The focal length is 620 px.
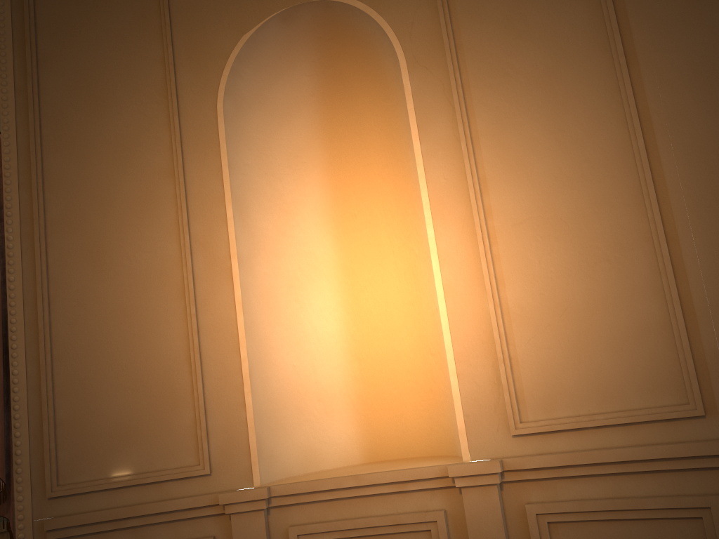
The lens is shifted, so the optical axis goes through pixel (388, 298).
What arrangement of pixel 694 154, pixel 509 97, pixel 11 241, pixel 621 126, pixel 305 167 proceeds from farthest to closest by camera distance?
pixel 305 167
pixel 11 241
pixel 509 97
pixel 621 126
pixel 694 154

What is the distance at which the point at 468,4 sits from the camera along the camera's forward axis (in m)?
2.75

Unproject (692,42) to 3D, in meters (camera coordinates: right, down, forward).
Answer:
(1.09, -0.92, 2.23)

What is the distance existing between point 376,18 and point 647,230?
1597mm

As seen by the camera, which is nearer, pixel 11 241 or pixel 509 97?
pixel 509 97

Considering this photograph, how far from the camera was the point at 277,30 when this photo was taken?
317 cm

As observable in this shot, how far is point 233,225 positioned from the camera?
9.63ft

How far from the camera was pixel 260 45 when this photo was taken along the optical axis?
10.4ft

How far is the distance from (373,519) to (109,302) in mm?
1548

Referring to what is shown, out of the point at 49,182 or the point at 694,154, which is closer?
the point at 694,154

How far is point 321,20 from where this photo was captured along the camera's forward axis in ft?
10.4

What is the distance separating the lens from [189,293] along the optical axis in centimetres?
288

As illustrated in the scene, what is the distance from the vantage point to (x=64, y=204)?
2.94 m

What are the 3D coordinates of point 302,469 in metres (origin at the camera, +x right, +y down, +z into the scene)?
(-0.42, 0.83, 3.01)

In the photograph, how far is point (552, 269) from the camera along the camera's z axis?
2.47m

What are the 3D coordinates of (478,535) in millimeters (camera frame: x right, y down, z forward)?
(355, 932, 2450)

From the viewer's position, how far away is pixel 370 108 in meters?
3.33

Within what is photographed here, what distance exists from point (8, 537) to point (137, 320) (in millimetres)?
1141

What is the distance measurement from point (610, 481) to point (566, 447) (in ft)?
0.63

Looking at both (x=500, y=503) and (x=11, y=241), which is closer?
(x=500, y=503)

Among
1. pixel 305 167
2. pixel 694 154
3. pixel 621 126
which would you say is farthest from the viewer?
pixel 305 167

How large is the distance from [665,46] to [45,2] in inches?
115

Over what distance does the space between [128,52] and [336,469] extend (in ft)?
7.58
